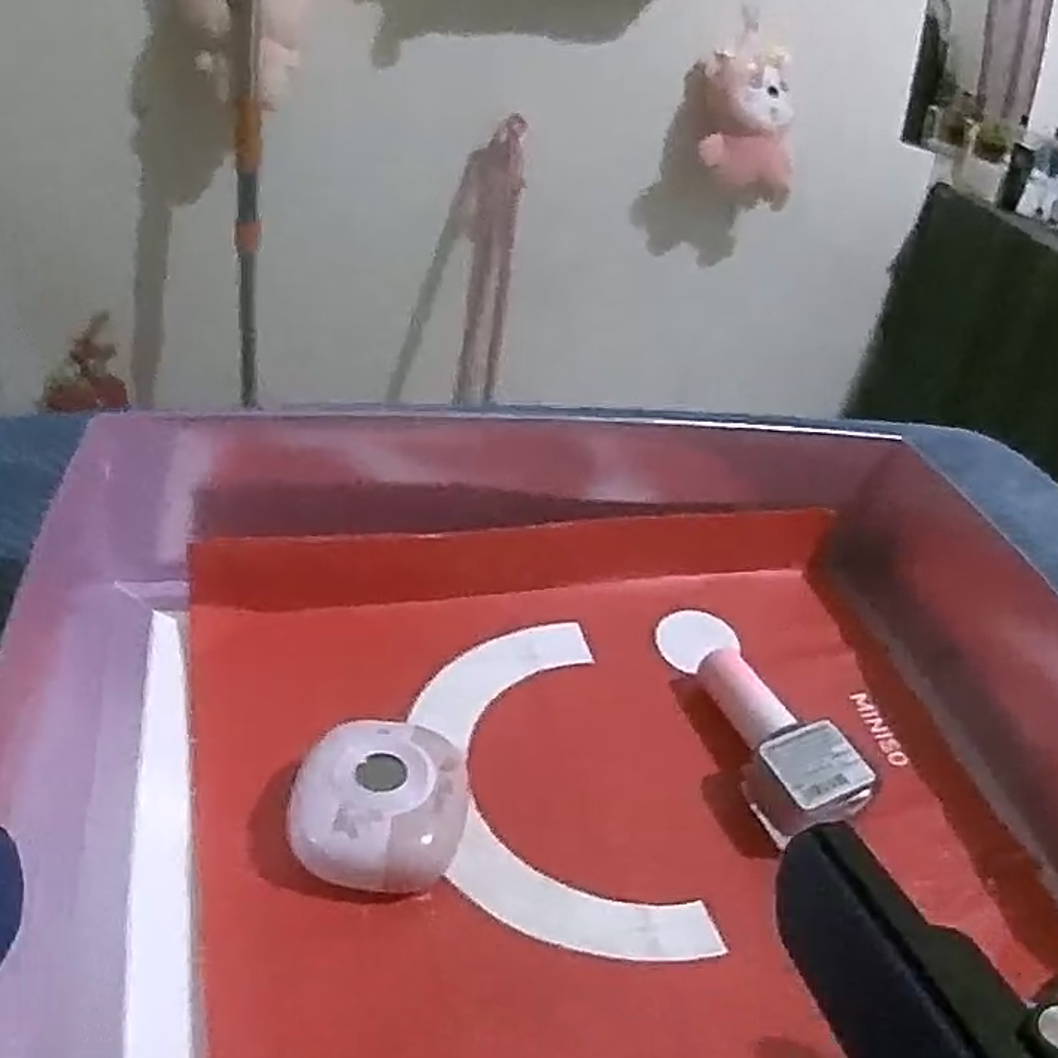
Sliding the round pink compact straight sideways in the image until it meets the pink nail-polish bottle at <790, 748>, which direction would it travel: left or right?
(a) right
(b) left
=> a
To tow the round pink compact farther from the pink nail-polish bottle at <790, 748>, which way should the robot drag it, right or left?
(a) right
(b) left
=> b
